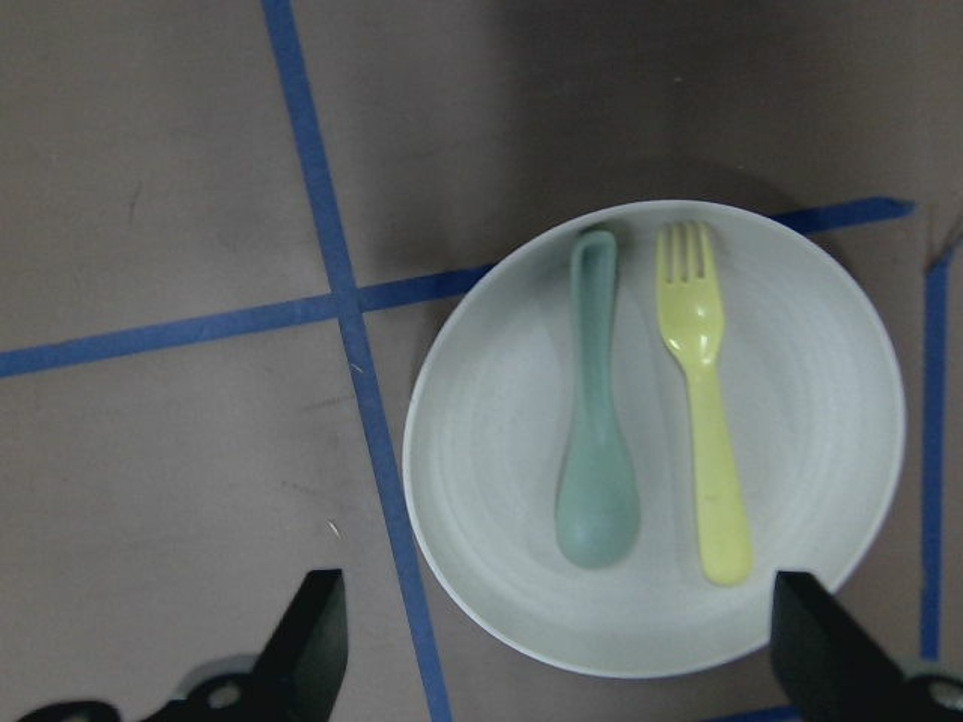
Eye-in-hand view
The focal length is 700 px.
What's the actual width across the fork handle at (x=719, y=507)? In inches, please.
0.6 in.
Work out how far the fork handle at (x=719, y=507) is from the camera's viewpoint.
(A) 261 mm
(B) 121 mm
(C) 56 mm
A
